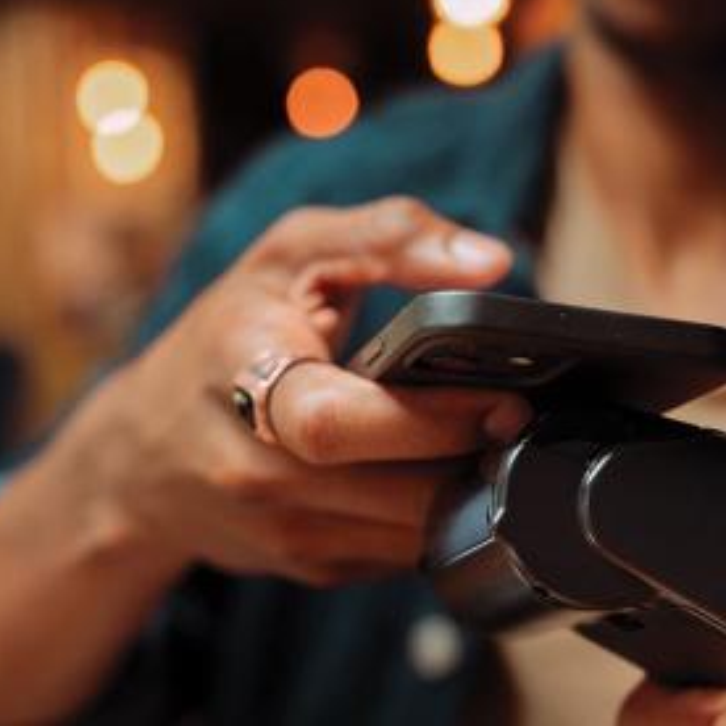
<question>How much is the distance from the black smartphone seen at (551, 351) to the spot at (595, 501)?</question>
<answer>35mm.</answer>
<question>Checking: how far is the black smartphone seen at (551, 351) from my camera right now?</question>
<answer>538mm.</answer>
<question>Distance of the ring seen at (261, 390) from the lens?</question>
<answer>653mm.</answer>
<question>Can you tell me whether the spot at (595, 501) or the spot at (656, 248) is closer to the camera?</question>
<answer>The spot at (595, 501).</answer>
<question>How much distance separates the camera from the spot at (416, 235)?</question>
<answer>686mm.</answer>
